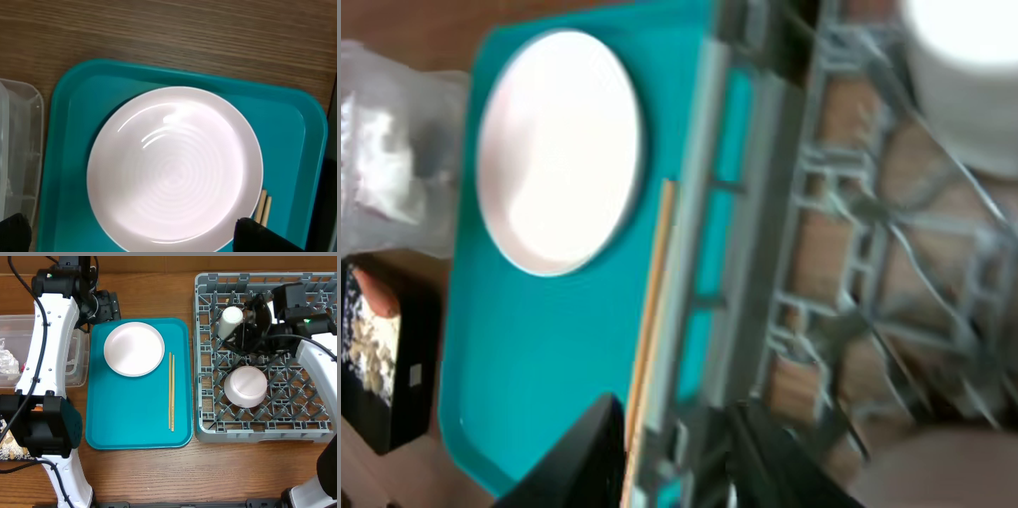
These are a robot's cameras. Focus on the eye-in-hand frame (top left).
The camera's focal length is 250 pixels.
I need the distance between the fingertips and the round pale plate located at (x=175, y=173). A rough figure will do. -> about 18 centimeters
